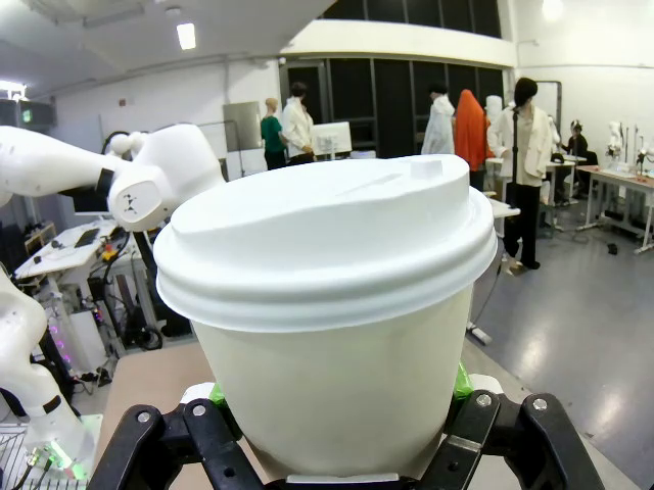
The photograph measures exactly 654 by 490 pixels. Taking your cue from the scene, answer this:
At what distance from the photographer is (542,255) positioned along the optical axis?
3425 millimetres

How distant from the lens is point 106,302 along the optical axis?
2.006m

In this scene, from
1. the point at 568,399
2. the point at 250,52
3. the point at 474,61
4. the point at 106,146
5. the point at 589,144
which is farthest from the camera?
the point at 474,61

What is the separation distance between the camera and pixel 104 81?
16.195ft

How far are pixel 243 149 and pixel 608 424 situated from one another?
6.037 m

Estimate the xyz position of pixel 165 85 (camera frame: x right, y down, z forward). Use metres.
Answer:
(-2.684, -2.796, 5.325)

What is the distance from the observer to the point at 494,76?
6.764m

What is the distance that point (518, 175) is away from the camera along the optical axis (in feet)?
8.826

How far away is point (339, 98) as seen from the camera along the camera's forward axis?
6.334m

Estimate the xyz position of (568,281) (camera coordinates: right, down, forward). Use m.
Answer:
(2.182, 0.247, 2.865)

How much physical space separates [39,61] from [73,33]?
0.930 meters

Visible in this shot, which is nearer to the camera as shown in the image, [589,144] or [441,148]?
[441,148]

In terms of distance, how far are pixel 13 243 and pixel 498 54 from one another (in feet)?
27.931

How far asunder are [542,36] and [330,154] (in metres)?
4.538

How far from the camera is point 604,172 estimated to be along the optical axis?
11.482 feet

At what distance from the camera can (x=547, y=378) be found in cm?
183.9

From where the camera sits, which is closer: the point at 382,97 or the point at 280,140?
the point at 280,140

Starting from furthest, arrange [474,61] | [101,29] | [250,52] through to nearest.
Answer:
1. [474,61]
2. [250,52]
3. [101,29]

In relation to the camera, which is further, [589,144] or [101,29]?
[589,144]

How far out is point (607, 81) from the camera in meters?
3.926

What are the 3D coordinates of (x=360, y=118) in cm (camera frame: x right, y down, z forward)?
(61.1, -249.3, 655.3)

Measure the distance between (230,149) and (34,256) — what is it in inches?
169.86

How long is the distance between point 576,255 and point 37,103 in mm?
7520
